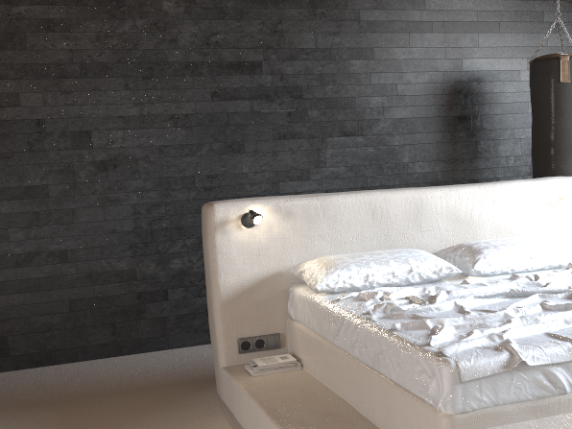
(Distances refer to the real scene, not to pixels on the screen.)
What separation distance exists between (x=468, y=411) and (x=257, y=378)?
1.66 m

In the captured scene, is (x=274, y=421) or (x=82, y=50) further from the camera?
(x=82, y=50)

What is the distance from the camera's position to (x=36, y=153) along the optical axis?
5.76 m

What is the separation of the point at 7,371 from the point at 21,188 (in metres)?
1.22

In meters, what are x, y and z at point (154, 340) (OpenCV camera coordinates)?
(-0.93, 0.89, 6.06)

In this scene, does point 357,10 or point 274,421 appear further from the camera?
point 357,10

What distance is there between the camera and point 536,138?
245 inches

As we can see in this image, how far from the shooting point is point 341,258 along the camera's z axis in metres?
4.54

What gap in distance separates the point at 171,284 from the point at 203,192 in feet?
2.27

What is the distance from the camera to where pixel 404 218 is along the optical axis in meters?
4.98

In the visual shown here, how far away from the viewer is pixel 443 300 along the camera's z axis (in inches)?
159

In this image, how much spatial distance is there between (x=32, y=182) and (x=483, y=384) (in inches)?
147

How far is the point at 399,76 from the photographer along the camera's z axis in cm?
652

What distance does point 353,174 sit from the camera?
21.2 feet

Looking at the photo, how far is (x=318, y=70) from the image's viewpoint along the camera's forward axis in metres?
6.31

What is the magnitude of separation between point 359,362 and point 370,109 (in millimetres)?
3089

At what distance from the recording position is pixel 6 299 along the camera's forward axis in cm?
575

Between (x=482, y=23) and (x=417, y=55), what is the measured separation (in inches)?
24.5

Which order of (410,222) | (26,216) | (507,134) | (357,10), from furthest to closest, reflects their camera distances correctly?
(507,134) → (357,10) → (26,216) → (410,222)

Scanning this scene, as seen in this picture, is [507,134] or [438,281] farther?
[507,134]

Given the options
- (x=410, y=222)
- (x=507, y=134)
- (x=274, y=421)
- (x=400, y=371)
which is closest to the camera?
(x=400, y=371)

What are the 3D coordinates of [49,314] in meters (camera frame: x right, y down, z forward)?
(-1.59, 0.68, 5.84)

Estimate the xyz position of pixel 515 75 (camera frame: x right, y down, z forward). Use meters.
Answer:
(1.85, -1.12, 6.83)
